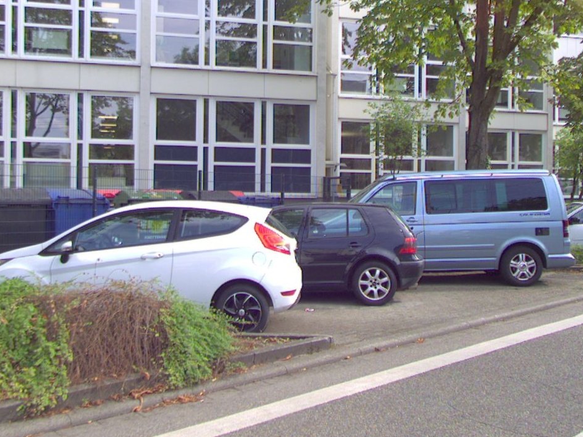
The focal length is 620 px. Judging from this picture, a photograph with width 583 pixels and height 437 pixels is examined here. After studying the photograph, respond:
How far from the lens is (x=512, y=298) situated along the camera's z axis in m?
9.13

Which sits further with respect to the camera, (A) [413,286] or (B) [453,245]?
(B) [453,245]

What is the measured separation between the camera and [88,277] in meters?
6.57

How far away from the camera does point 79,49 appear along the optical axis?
17119 mm

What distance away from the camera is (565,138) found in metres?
30.0

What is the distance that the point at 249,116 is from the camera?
21.9m

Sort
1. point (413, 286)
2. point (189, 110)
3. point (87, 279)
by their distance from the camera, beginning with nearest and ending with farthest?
1. point (87, 279)
2. point (413, 286)
3. point (189, 110)

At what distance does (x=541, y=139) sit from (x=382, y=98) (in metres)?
9.16

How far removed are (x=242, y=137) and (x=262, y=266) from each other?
579 inches

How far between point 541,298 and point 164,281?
18.3 ft

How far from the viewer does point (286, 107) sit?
2255cm

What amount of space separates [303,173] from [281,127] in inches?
175

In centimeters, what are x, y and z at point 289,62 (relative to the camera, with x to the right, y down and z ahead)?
(-8, -488, 1991)

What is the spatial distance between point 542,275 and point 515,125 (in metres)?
18.4

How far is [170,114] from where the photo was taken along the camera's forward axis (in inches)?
876

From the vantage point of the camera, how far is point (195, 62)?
59.3 feet

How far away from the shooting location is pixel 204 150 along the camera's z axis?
723 inches

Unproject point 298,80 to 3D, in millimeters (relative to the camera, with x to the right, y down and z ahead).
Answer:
(193, -4114, 18927)

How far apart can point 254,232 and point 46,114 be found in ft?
57.1

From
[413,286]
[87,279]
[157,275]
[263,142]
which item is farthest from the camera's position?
[263,142]

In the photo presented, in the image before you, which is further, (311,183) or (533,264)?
(311,183)

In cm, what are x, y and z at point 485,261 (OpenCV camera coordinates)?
(330, 70, 1087)

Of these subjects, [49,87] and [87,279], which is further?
[49,87]
